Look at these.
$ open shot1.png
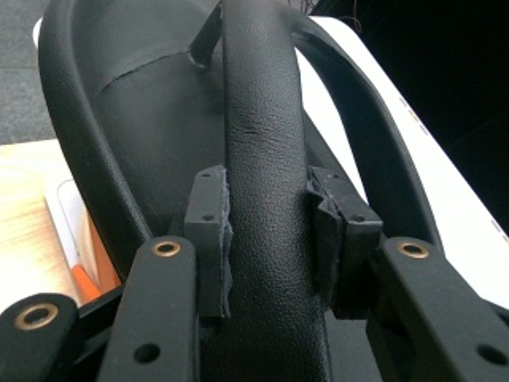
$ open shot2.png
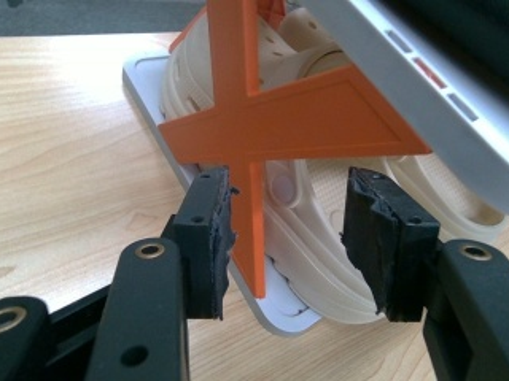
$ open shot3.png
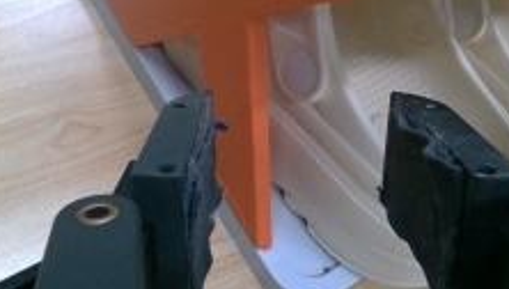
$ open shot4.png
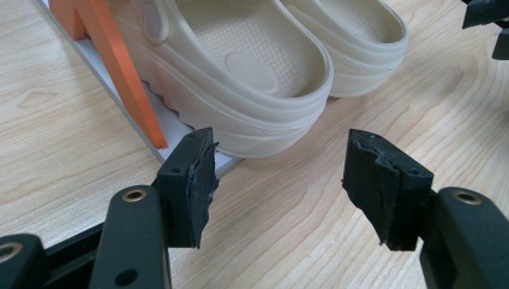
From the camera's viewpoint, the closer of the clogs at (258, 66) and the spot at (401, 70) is the clogs at (258, 66).
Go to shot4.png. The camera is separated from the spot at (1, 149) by 5.8 in.
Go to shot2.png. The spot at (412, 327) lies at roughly 9.9 in from the camera.
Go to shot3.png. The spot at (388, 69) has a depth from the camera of 9.0 in.
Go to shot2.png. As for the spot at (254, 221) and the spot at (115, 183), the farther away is the spot at (115, 183).
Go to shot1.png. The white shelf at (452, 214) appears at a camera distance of 9.3 in.
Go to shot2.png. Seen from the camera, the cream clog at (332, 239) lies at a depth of 7.5 in.
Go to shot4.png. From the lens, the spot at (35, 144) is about 6.0 in away.
